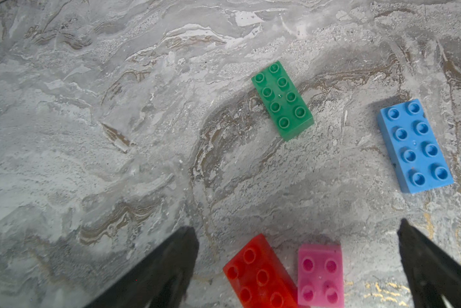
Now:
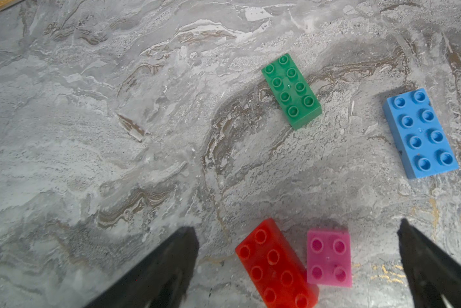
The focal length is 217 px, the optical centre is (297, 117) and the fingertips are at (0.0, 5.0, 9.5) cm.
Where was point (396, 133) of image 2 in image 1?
[390, 146]
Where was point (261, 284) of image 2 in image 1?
[250, 307]
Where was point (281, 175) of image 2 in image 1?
[272, 188]
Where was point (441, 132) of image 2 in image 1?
[435, 146]
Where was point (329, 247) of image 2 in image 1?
[320, 267]
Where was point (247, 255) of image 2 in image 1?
[235, 275]
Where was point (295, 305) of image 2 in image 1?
out of view
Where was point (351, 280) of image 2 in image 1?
[344, 300]
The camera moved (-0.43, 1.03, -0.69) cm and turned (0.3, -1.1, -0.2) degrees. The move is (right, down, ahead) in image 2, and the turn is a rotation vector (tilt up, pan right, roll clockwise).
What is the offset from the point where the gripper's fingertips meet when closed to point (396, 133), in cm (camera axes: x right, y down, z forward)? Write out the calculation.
In image 1: (390, 146)
Lens distortion: small, but non-square pixels can throw off triangulation
Depth by eye ≈ 18.1 cm
Right of the camera = (x − centre x) × depth ÷ focal length = (396 − 297) × 18.1 ÷ 217 = 8.3 cm
Down from the camera = (y − centre y) × depth ÷ focal length = (133 − 117) × 18.1 ÷ 217 = 1.3 cm
From the fingertips = (right, down, depth) − fingertips = (8.3, 1.3, 18.1) − (0.0, 5.0, 9.5) = (8.3, -3.7, 8.6) cm
Between the fingers? no
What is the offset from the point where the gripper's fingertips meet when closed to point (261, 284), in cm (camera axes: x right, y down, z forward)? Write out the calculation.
In image 1: (250, 307)
Lens distortion: small
Corrected for the turn = (250, 307) rotated by (-0.3, 1.1, 0.2) degrees = (253, 308)
Disparity in y = 308 − 284 = 24 px
Pixels from centre = 308 − 117 = 191 px
Depth = (focal length × move down − pixels from centre × move ahead) ÷ disparity = (217 × 1.03 − 191 × (-0.69)) ÷ 24 = (223.51 − (-131.79)) ÷ 24 = 355.3 ÷ 24 = 14.8 cm
Right of the camera ≈ -2.5 cm
Down from the camera ≈ 10.7 cm
From the fingertips = (right, down, depth) − fingertips = (-2.5, 10.7, 14.8) − (0.0, 5.0, 9.5) = (-2.5, 5.7, 5.3) cm
Between the fingers? no
